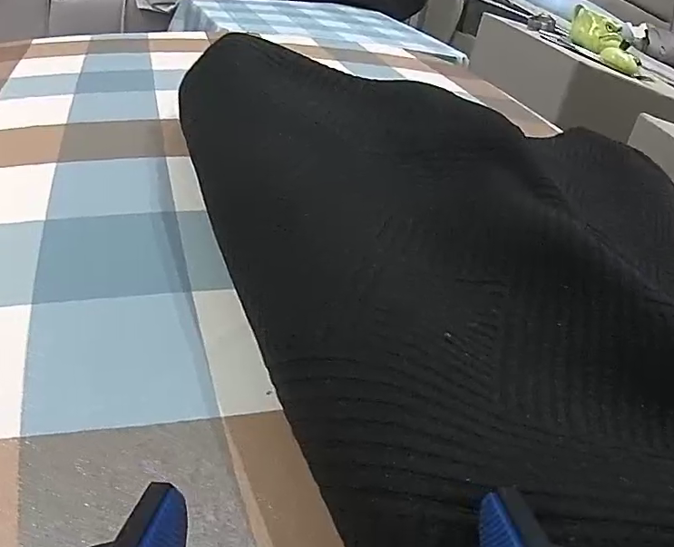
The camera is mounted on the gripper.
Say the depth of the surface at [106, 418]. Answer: 0.17 m
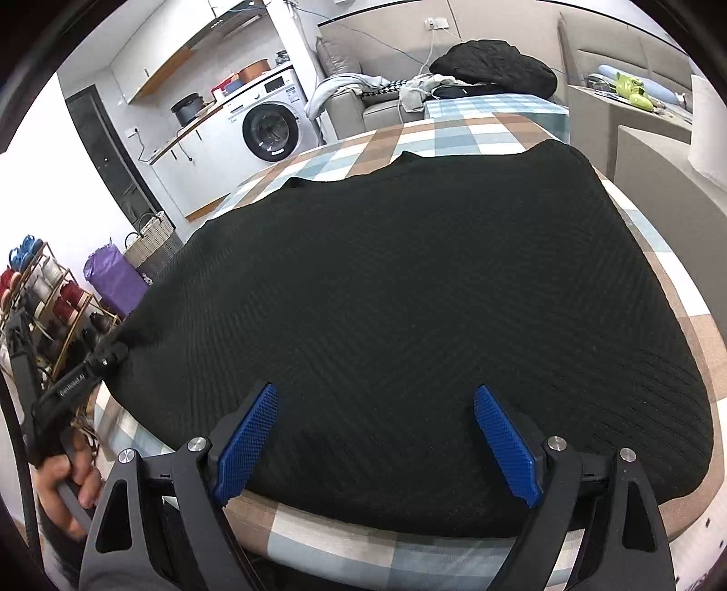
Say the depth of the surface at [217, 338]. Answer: 0.18 m
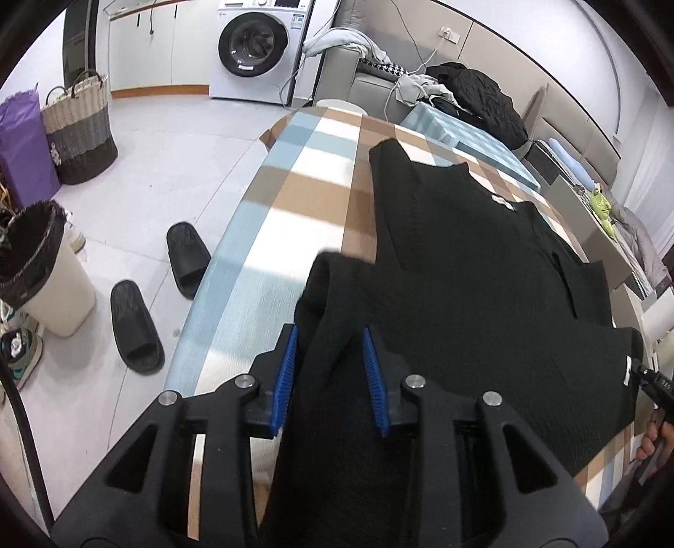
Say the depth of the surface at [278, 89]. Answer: 1.57 m
